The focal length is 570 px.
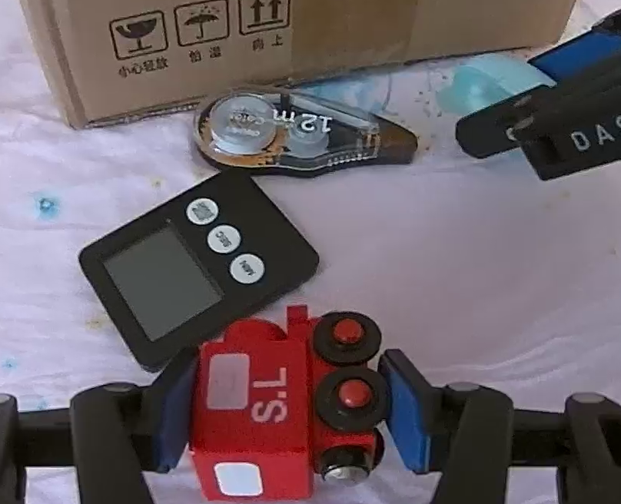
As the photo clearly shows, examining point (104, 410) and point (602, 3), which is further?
point (602, 3)

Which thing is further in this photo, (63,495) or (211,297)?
(211,297)

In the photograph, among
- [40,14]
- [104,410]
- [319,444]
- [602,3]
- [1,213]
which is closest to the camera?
[104,410]

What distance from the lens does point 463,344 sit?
18.5cm

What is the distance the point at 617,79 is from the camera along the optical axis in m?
0.135

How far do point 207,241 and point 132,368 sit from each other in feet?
0.160

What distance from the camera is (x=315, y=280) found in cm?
19.4

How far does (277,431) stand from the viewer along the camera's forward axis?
126 millimetres

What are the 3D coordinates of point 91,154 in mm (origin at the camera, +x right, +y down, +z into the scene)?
(-88, -38, 215)

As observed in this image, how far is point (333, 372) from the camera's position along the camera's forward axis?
13.4cm

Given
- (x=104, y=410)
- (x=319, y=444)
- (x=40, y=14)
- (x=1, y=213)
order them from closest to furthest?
1. (x=104, y=410)
2. (x=319, y=444)
3. (x=40, y=14)
4. (x=1, y=213)

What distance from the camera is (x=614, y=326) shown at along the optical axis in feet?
0.625

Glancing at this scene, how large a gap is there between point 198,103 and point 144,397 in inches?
5.96

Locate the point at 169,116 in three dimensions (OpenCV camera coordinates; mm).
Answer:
(-58, -56, 228)

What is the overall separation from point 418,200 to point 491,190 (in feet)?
0.106

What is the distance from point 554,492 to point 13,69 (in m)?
0.285

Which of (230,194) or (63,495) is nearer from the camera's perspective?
(63,495)

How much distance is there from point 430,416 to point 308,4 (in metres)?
0.162

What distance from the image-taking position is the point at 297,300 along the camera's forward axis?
7.45 inches

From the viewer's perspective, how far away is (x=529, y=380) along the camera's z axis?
179 mm

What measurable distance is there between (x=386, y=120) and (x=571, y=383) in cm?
12.2

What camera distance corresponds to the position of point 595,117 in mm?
136

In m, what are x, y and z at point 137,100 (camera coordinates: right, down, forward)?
(-0.069, -0.061, 0.217)
